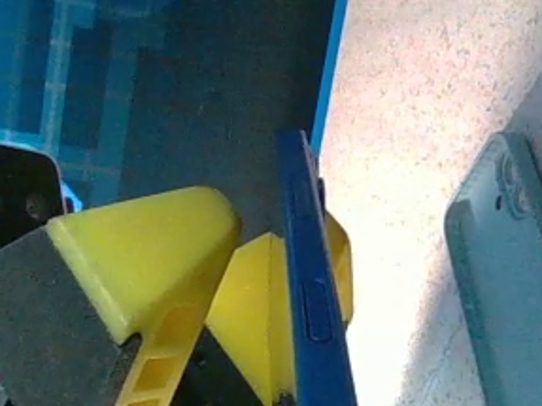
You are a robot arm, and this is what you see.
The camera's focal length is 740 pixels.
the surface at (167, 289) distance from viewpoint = 156 millimeters.
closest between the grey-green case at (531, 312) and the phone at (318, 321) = The phone.
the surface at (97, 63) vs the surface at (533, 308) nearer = The surface at (533, 308).
